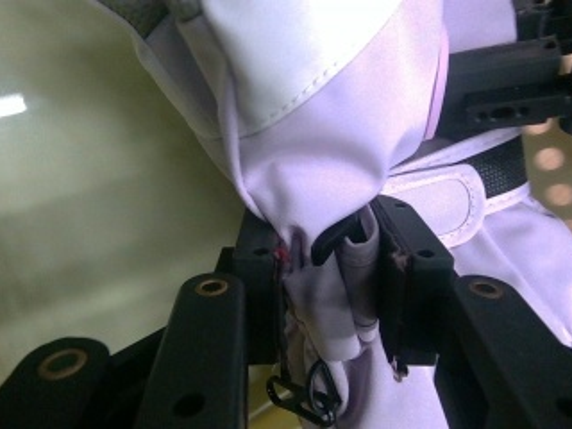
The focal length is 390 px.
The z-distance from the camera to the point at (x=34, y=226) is 5.9 inches.
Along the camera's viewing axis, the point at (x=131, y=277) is 6.7 inches out.
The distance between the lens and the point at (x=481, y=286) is 2.8 inches.
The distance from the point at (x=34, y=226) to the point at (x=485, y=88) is 6.3 inches.
